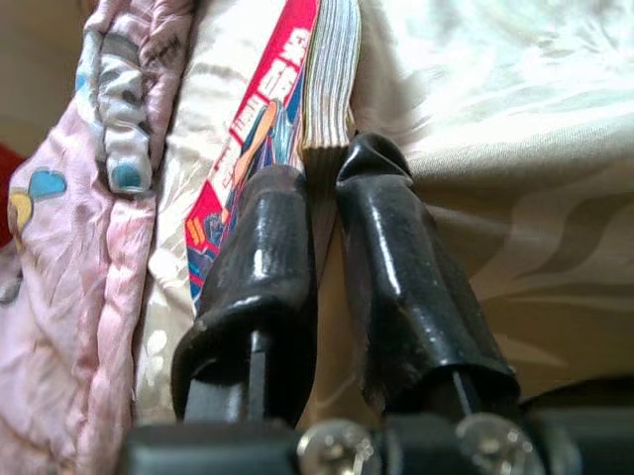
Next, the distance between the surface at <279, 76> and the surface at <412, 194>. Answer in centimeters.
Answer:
About 12.2 centimeters.
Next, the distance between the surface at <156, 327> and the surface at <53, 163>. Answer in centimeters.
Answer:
About 25.7 centimeters.
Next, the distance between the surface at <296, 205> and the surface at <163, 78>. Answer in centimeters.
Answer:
About 43.4 centimeters.
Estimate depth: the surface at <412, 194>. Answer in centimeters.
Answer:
About 7.5 centimeters.
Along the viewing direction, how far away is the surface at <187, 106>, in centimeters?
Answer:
About 39.7 centimeters.
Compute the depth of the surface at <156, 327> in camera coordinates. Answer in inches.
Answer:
About 12.3 inches.
